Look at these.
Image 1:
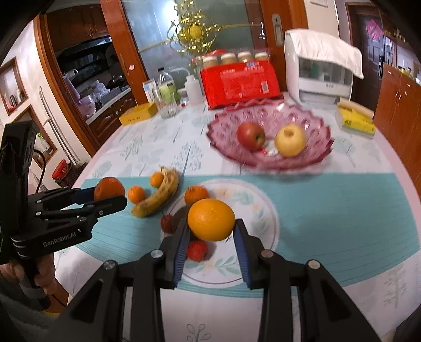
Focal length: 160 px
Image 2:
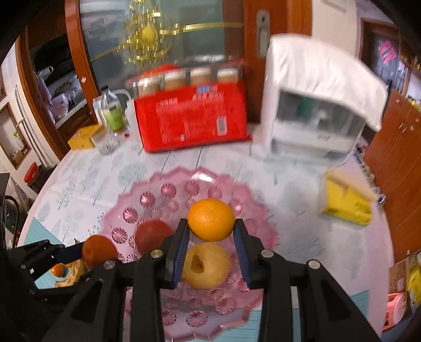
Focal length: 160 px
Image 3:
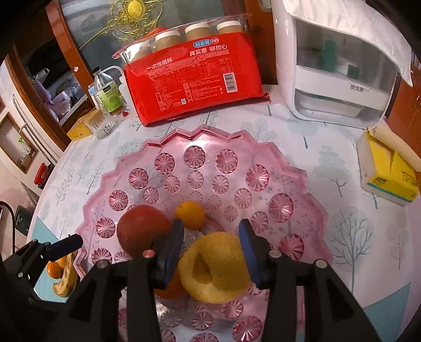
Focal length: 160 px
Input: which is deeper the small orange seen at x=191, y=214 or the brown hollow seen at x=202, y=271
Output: The small orange.
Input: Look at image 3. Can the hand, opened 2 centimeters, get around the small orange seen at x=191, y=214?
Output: No.
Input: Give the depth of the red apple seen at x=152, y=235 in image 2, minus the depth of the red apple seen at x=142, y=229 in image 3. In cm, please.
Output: 6.9 centimeters.
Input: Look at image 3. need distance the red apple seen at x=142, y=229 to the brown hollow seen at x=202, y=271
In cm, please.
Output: 7.2 centimeters.
